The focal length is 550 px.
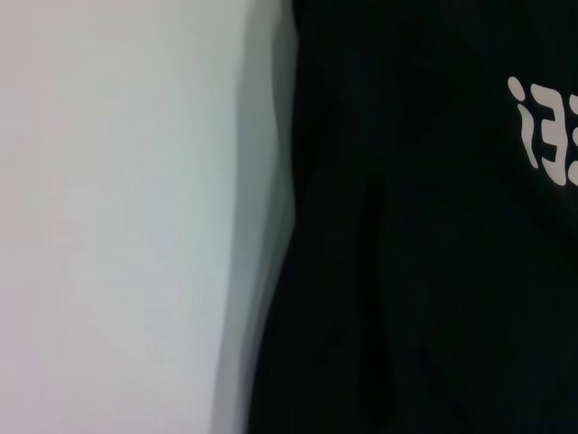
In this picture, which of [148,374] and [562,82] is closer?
[148,374]

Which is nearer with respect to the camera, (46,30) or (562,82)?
(46,30)

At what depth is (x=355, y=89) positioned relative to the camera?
208mm

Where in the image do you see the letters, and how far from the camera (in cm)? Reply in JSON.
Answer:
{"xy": [546, 136], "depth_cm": 29.8}

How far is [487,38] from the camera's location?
27.2 cm

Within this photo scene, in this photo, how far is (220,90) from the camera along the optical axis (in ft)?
0.59

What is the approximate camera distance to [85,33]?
154mm

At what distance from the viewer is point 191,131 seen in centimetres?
17.3

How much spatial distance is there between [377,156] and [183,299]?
94 mm

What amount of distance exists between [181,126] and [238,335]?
0.226 ft

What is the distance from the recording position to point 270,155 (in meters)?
0.19

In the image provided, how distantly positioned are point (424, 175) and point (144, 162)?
0.13m

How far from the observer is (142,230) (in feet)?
0.53

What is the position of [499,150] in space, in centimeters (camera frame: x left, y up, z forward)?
(-10.5, 3.4, 26.8)

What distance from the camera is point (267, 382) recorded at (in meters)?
0.18

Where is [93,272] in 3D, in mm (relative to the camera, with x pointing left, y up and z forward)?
(51, -14, 150)

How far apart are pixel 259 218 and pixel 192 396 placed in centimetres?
6.0

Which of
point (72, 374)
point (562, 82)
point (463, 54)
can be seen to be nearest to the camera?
point (72, 374)
